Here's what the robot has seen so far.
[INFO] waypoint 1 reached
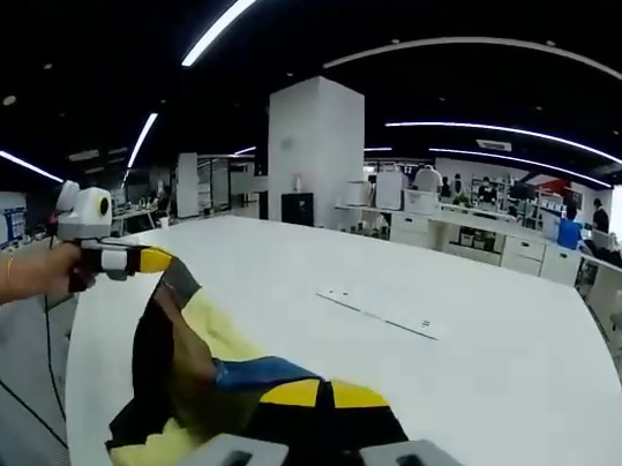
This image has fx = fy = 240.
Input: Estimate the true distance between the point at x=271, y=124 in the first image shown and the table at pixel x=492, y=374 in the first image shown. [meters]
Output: 3.79 metres
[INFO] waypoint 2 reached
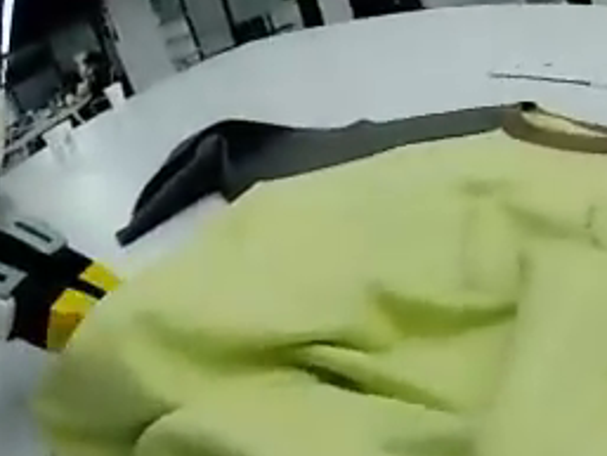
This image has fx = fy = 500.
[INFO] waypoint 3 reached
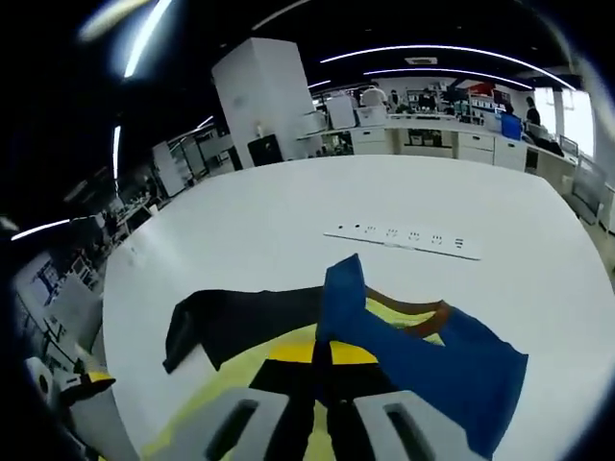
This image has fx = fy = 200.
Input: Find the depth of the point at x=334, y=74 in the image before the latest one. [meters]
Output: Roughly 0.69 metres from the viewpoint.
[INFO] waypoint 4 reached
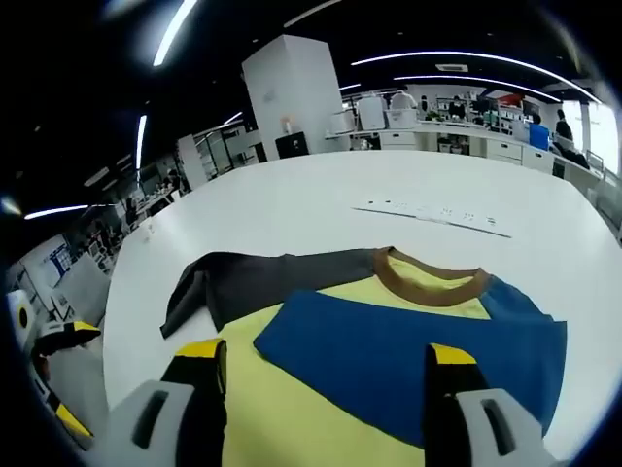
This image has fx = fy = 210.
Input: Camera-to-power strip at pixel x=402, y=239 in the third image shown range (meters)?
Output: Somewhere near 0.33 metres.
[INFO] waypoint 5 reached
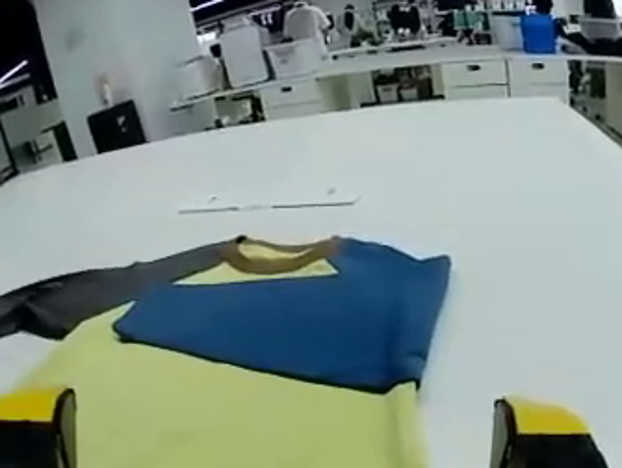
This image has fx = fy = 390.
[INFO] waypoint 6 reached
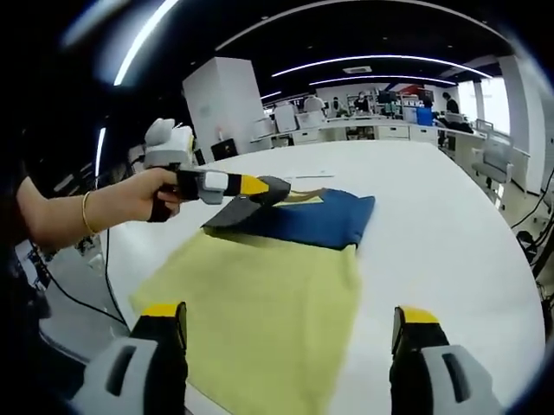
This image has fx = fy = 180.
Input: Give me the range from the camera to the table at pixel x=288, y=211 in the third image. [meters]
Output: 0.52 metres from the camera.
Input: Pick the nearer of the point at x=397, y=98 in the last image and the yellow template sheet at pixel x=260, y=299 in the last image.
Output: The yellow template sheet at pixel x=260, y=299 in the last image is the nearer one.
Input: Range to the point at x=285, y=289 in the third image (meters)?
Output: Around 0.31 metres.
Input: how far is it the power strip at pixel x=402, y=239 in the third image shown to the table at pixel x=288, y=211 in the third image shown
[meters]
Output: ~0.30 metres
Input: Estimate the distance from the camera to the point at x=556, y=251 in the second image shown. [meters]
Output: About 0.18 metres.
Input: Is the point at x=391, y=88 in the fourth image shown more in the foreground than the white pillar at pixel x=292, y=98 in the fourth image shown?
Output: No
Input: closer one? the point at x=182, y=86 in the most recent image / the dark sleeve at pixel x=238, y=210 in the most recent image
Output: The dark sleeve at pixel x=238, y=210 in the most recent image sits closer.
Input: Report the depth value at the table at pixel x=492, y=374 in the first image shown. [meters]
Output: Its depth is about 0.24 metres.
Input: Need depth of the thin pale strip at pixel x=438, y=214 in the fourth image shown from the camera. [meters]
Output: The depth is 0.30 metres.
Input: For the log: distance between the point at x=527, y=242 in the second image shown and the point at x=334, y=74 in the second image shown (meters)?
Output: Just about 0.55 metres.
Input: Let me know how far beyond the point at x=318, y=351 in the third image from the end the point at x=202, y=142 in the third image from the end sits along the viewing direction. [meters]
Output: Something like 4.34 metres.
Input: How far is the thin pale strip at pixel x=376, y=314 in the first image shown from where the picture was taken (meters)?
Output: 0.45 metres from the camera.
